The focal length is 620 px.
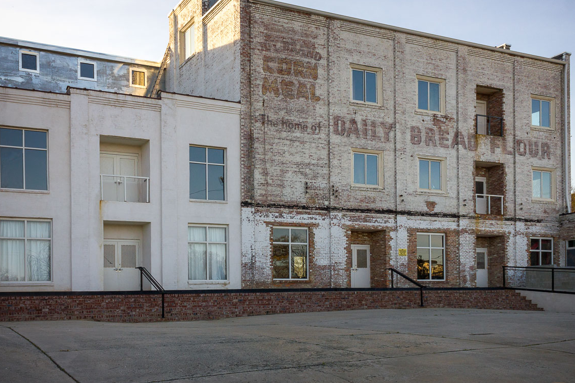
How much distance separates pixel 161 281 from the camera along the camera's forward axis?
2097 centimetres

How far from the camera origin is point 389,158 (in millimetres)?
25570

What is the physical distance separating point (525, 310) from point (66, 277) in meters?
16.8

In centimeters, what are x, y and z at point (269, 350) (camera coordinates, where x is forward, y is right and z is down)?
(909, -26, 233)

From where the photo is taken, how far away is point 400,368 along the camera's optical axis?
7939 millimetres

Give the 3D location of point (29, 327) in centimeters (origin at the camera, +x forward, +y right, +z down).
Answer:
(1287, -530, 280)

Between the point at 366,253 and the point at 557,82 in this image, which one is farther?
the point at 557,82

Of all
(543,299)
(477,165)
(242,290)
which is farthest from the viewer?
(477,165)

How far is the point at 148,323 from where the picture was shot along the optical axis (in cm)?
1708

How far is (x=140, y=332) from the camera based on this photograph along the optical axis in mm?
11644

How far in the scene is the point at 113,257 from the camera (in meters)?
21.5

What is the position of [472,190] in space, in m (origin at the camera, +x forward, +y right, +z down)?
(27.37, 8.21, -0.06)

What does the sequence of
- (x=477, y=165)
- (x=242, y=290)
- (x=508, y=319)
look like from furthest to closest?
(x=477, y=165) → (x=242, y=290) → (x=508, y=319)

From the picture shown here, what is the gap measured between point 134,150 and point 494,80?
54.6 feet

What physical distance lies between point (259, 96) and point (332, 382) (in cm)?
1713

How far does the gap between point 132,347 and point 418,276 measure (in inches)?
720

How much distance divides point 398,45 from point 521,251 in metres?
10.9

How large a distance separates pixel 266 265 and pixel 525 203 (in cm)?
1339

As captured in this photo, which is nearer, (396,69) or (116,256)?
(116,256)

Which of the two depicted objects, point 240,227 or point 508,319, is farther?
point 240,227

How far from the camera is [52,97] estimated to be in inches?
790

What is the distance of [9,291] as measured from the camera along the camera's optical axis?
62.2 feet

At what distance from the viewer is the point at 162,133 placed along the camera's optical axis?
2150cm
